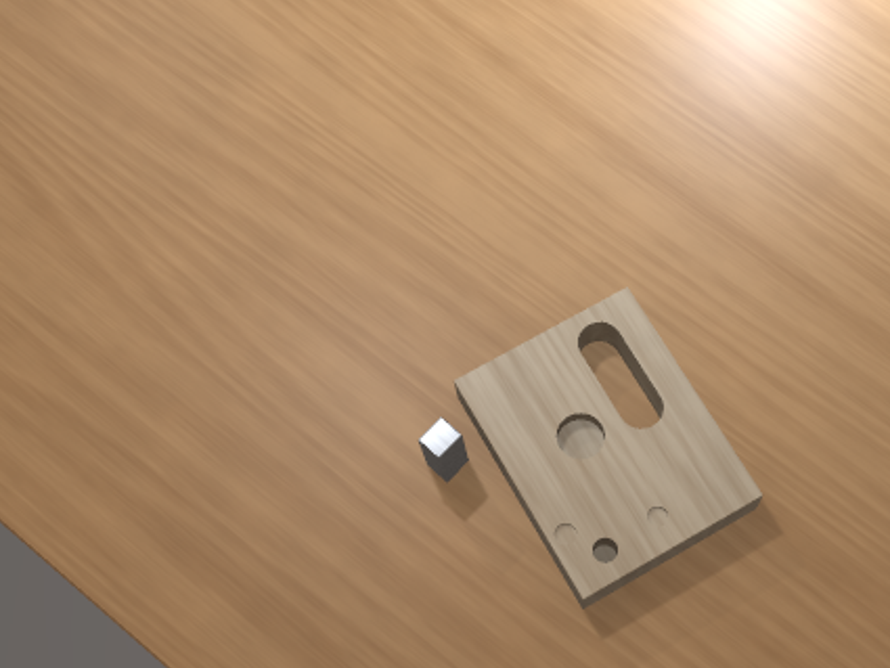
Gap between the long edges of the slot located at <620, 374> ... 0.03 m
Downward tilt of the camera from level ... 67°
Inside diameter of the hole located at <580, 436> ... 0.04 m
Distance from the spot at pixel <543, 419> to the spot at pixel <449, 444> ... 0.07 m
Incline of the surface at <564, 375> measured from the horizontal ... 0°
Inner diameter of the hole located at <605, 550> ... 0.02 m
